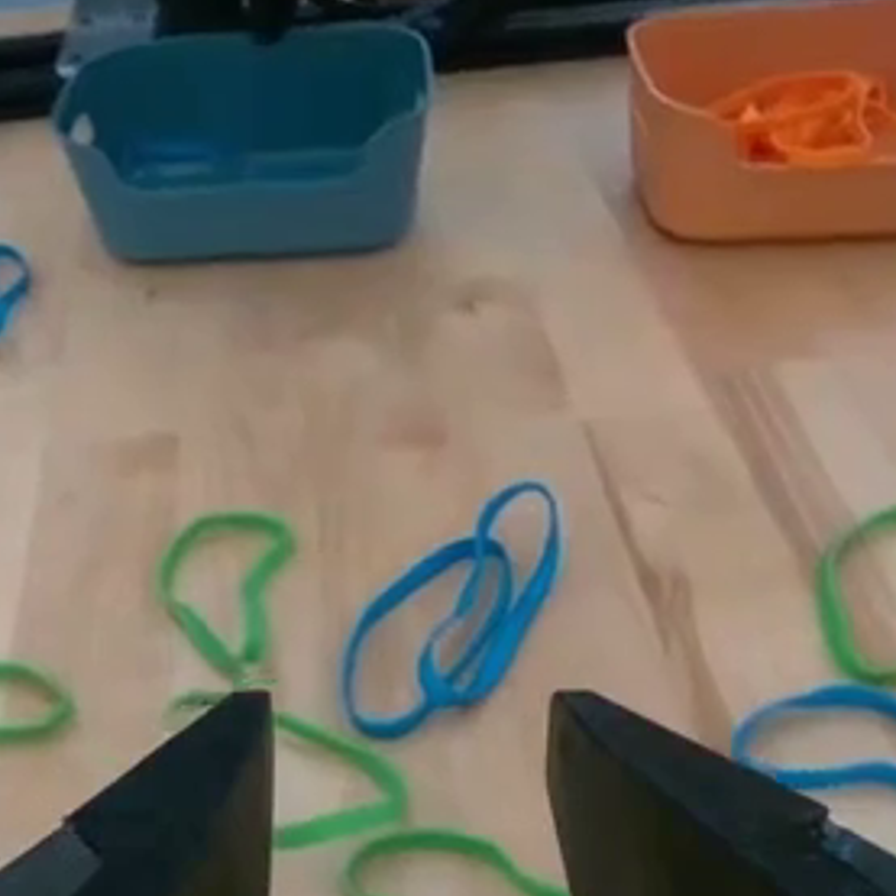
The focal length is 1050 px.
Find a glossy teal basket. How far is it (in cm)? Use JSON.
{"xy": [240, 140], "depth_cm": 49.8}
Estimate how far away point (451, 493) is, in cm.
34.3
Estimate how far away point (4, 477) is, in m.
0.366
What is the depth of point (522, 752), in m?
0.274
